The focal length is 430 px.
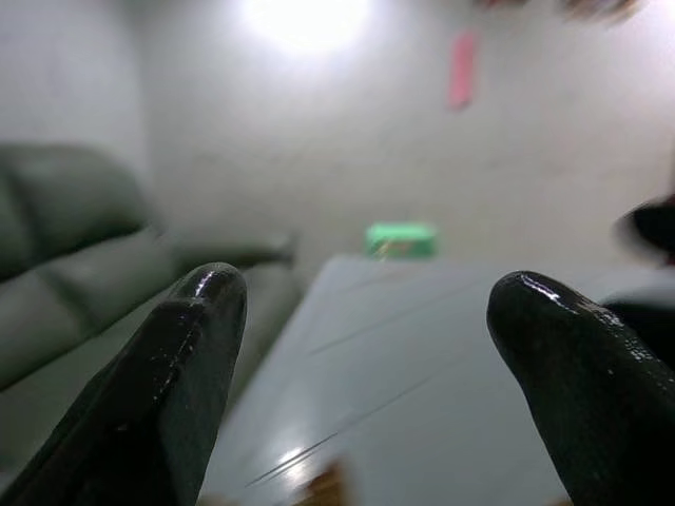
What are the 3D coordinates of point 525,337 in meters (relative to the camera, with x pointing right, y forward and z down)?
(0.039, 0.087, 0.018)

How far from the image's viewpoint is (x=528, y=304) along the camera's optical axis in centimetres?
8.8

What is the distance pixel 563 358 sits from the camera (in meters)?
0.075

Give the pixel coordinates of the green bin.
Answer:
(400, 239)

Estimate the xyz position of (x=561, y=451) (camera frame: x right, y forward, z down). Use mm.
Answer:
(40, 75, 36)

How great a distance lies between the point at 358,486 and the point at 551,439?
9.37 inches

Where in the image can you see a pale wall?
(315, 136)

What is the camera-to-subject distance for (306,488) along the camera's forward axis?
0.914 ft

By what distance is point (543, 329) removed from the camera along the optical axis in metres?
0.082

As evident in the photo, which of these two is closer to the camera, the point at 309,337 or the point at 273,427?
the point at 273,427

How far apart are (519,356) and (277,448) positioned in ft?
0.906

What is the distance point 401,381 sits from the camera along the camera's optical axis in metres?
0.410

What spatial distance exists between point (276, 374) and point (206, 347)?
0.372 m

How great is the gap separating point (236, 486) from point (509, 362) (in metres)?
0.255

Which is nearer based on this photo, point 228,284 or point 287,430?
point 228,284

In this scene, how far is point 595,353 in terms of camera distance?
0.225 ft

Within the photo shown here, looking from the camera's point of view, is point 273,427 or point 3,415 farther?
point 3,415

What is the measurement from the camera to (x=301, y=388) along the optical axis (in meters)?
0.400

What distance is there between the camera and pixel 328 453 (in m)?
0.312
